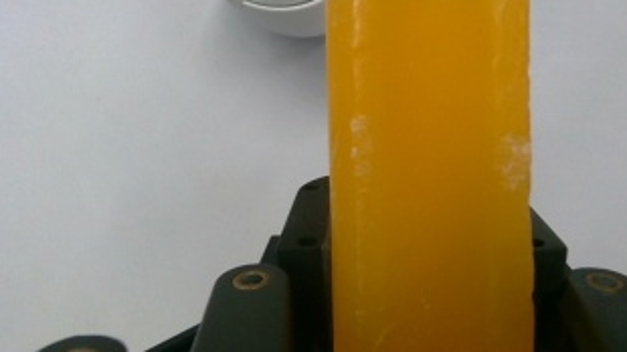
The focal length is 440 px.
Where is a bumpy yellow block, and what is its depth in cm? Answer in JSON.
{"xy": [425, 37], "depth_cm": 7.0}
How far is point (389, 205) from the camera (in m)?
0.072
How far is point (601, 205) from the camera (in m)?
0.212
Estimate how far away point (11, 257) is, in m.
0.217
